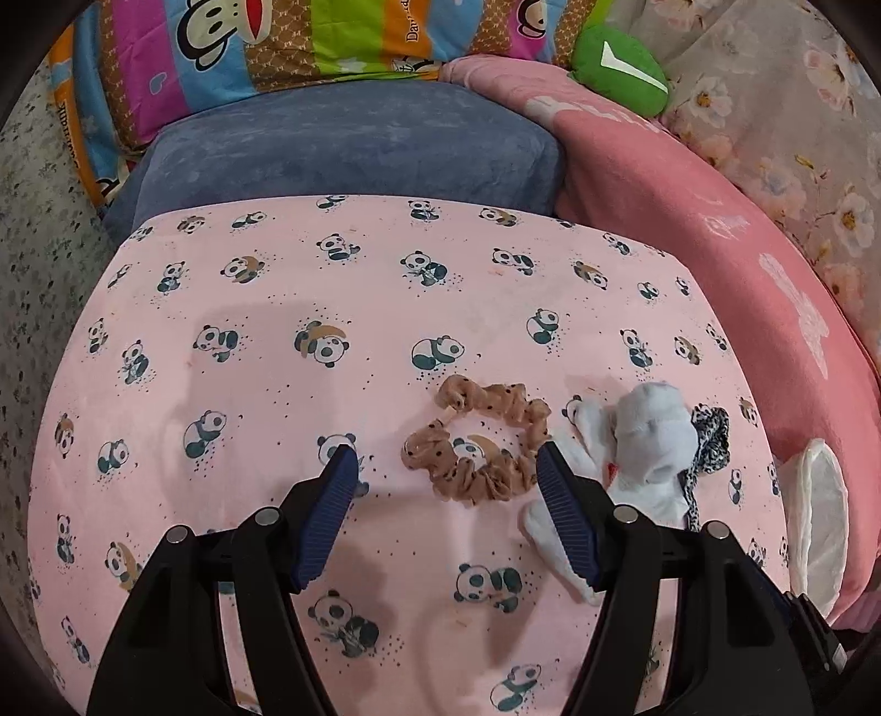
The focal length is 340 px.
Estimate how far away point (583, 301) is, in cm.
25.1
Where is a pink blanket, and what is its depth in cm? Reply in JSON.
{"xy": [634, 182], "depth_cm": 41.5}
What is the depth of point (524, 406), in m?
0.181
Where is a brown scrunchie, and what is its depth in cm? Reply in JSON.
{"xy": [506, 476], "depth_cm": 16.6}
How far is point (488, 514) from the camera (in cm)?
15.8
